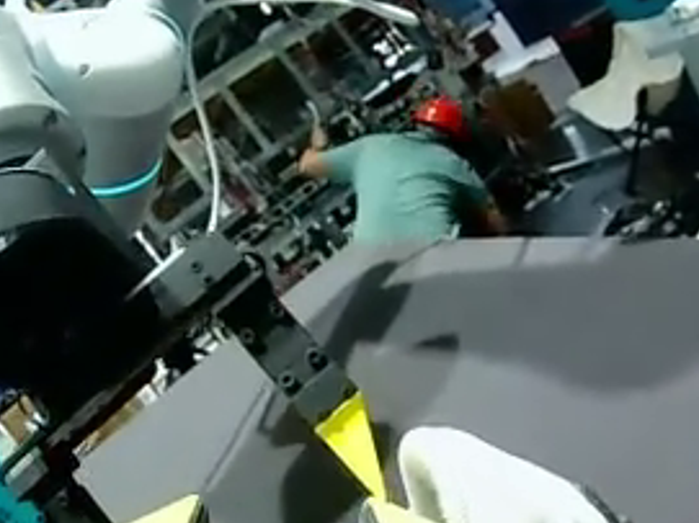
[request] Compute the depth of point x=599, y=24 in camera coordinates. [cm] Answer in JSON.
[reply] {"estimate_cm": 308.8}
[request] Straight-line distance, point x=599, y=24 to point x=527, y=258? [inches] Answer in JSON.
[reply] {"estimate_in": 133.8}
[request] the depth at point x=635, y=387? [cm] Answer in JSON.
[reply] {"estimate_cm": 25.2}
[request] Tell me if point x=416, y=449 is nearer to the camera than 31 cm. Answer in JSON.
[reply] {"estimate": true}
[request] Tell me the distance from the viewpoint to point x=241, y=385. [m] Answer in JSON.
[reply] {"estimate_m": 0.664}
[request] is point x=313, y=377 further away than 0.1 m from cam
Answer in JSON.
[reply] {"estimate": true}
